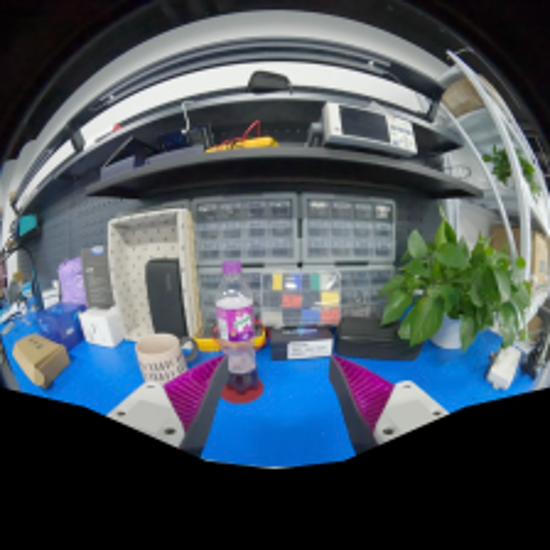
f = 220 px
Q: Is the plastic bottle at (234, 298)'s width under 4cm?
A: No
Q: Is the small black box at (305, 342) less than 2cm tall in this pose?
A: No
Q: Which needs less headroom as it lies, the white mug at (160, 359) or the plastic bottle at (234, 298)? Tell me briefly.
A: It's the white mug.
